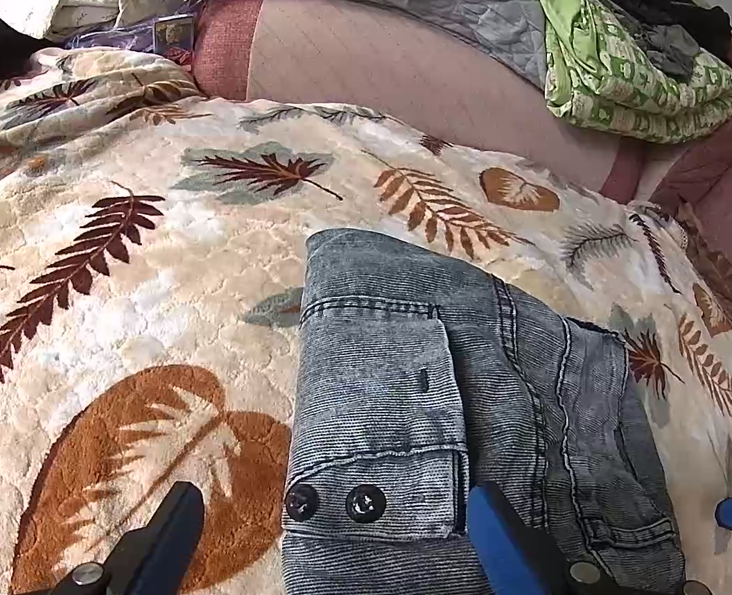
Given pixel (386, 36) and pixel (355, 248), the farther one from the lens is pixel (386, 36).
The depth at pixel (75, 560) is 4.7 inches.
The straight-line distance between pixel (386, 36) and pixel (621, 158) is 18.3 inches.
When pixel (414, 446) and pixel (681, 308) are compared by distance to the camera, the closer is pixel (414, 446).
